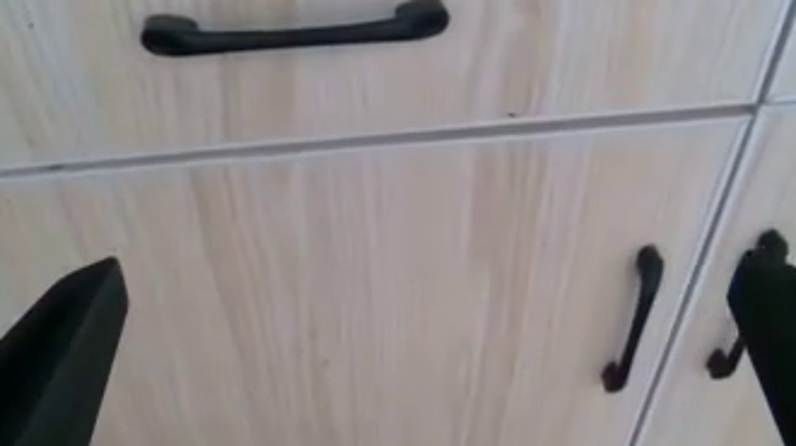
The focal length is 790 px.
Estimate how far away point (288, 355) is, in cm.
54.2
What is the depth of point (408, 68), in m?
0.390
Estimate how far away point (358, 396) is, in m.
0.580
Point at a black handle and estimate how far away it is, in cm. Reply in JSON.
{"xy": [295, 32], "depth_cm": 35.4}
